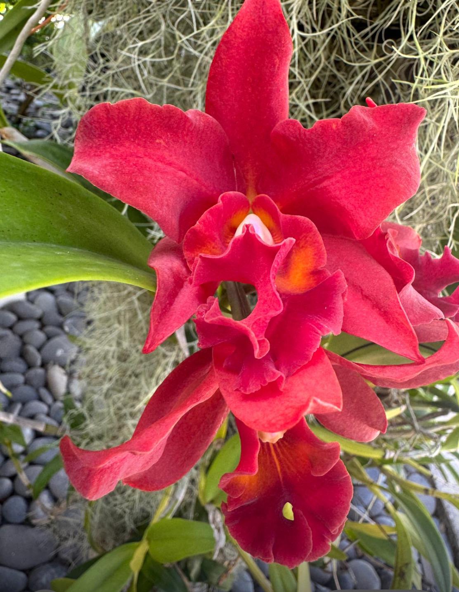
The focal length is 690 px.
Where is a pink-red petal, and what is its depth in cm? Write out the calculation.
Position in the image: (154, 160)
Opposite edges: (76, 130), (231, 189)
Size in the image = sqrt((231 - 76)^2 + (189 - 130)^2) = 166 px
Real size ≈ 5.3 cm
Distance = focal length * real size / size in the image = 690 * 5.3 / 166 = 22.0 cm
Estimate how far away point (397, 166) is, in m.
0.217
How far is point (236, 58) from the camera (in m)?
0.234
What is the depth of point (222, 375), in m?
0.214
